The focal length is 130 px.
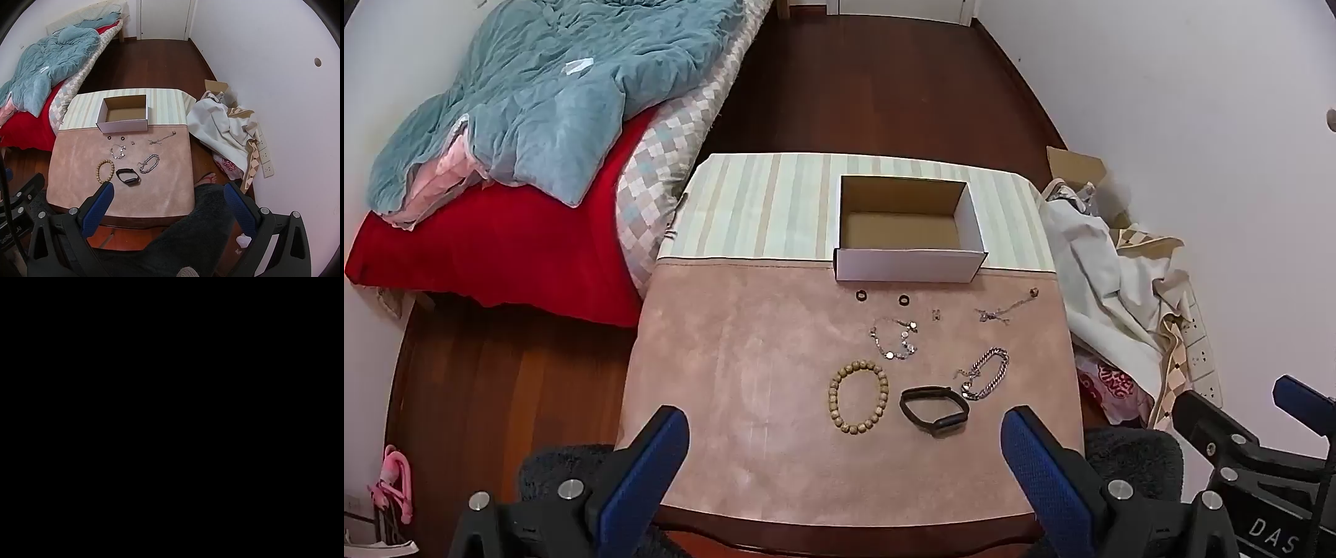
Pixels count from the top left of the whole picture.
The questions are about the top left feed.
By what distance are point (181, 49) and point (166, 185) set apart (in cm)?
211.2

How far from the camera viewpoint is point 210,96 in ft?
3.04

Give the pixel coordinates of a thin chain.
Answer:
(158,141)

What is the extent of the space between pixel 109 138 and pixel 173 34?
2397 mm

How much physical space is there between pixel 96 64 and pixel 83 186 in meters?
1.74

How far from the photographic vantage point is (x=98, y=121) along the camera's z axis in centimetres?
41.5

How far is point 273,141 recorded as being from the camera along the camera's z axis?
60.8 cm

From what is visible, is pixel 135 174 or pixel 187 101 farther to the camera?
pixel 187 101

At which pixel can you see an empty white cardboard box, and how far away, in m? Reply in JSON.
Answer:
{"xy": [123, 126], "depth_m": 0.437}

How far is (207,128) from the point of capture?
0.90m

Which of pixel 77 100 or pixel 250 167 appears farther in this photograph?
pixel 250 167

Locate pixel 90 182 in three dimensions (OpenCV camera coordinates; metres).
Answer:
(-0.270, 0.130, 0.378)

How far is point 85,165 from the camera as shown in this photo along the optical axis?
0.40 meters

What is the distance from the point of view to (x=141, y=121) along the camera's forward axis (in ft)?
1.38

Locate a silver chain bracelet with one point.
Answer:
(150, 163)

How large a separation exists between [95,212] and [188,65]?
1785 mm

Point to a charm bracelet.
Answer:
(118, 152)

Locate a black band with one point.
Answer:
(128, 176)

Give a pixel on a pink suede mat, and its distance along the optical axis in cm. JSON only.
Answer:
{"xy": [170, 181], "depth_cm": 41.3}

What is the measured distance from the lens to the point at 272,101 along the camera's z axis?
57.4 centimetres

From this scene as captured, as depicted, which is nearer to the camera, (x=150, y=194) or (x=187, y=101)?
(x=150, y=194)

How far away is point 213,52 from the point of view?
3.936 ft

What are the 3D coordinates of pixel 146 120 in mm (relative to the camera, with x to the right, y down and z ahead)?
(-74, -80, 421)
